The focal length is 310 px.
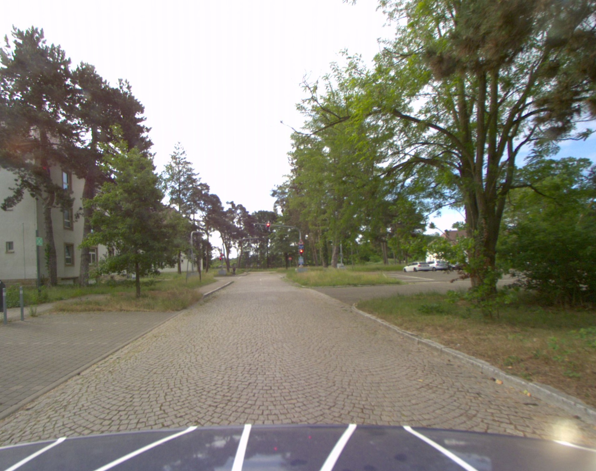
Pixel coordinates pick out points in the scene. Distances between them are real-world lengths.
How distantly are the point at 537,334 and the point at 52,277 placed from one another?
25.8 metres

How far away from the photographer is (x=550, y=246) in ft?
25.7

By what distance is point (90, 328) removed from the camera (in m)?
8.21

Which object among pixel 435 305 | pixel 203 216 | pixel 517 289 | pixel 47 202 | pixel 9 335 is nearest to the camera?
pixel 9 335

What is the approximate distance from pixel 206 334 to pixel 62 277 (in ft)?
84.1

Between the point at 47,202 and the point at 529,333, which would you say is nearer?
the point at 529,333

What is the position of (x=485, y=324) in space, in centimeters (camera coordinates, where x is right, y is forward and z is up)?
(416, 765, -205)

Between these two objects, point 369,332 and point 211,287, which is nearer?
point 369,332

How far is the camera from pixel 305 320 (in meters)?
9.38

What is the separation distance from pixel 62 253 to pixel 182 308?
21.2m

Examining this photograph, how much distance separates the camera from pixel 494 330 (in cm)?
714

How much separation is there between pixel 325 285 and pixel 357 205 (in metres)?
12.1

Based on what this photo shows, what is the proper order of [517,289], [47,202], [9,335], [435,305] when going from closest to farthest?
[9,335]
[517,289]
[435,305]
[47,202]

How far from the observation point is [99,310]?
10.7 m

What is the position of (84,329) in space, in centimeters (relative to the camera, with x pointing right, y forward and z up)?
(-636, 809, -278)

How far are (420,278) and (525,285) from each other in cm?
2033

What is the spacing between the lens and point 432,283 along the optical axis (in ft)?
79.7

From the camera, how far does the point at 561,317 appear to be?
8852mm

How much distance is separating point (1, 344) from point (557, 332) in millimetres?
12438

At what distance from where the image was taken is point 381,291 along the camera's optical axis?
18217 mm

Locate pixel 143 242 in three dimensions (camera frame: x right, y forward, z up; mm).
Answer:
(-6905, 12891, -305)

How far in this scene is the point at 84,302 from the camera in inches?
497
